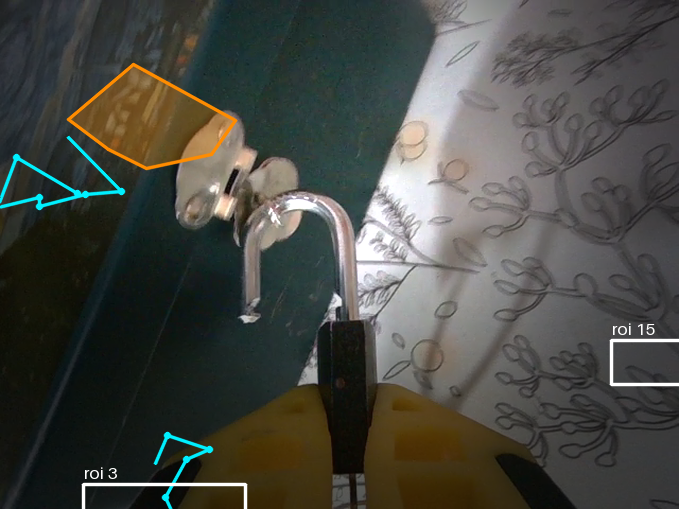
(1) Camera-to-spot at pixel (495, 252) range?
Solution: Around 11.3 cm.
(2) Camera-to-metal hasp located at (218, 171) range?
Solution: Around 7.9 cm.
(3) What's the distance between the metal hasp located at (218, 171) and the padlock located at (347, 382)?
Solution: Around 4.8 cm.
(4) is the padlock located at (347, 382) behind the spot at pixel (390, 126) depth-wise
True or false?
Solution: False.
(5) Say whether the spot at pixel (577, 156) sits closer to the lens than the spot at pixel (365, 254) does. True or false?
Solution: True.
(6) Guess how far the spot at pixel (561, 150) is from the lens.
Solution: Around 11.0 cm.
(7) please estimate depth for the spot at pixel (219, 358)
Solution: Around 10.1 cm.
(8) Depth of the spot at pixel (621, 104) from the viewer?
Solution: Around 10.6 cm.
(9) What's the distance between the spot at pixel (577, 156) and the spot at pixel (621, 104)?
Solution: Around 1.7 cm.
